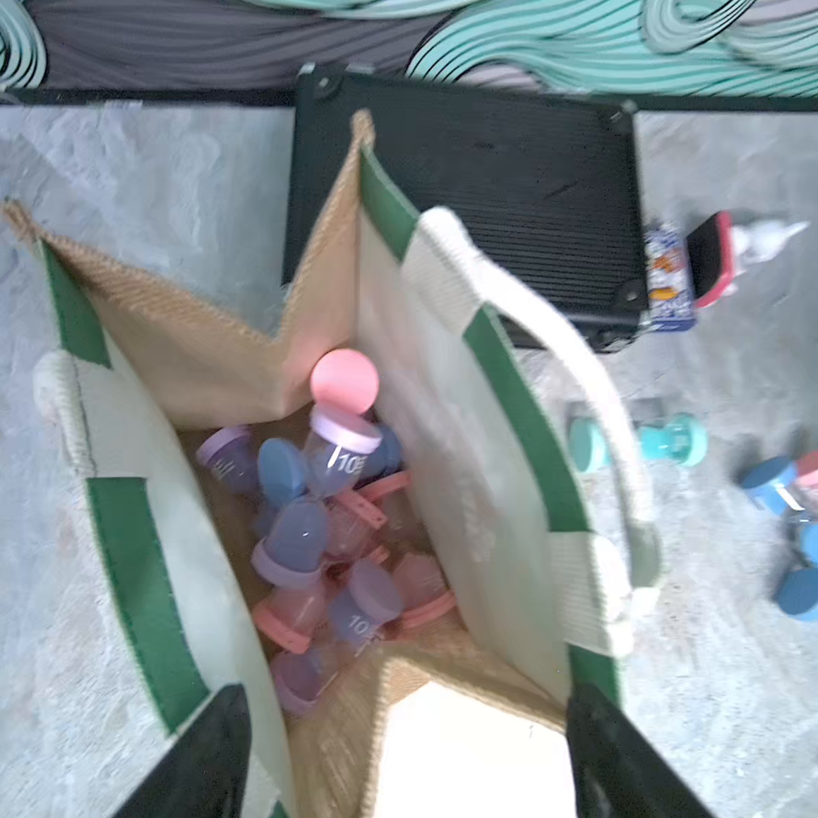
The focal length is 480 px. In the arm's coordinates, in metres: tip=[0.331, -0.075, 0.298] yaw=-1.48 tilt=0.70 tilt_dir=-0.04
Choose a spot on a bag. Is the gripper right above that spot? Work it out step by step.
Bag: at (399, 292)
Where the gripper would land: (371, 593)
Offset right in the picture ≈ 0.009 m
Offset up in the picture ≈ 0.141 m
Picture right, in the arm's axes = (cos(yaw), sin(yaw)) = (cos(-1.48), sin(-1.48)) = (0.091, -0.996)
Picture up, in the arm's axes = (-sin(yaw), cos(yaw)) = (0.996, 0.091)
Move = offset right × picture right + offset up × picture up = 0.009 × (0.091, -0.996) + 0.141 × (0.996, 0.091) = (0.141, 0.004) m
Goal = tip + move = (0.331, -0.075) + (0.141, 0.004) = (0.472, -0.071) m
Distance to move = √(0.141² + 0.004²) = 0.141 m
Lined up (within 0.02 m)? 0.141 ≥ 0.02, so no
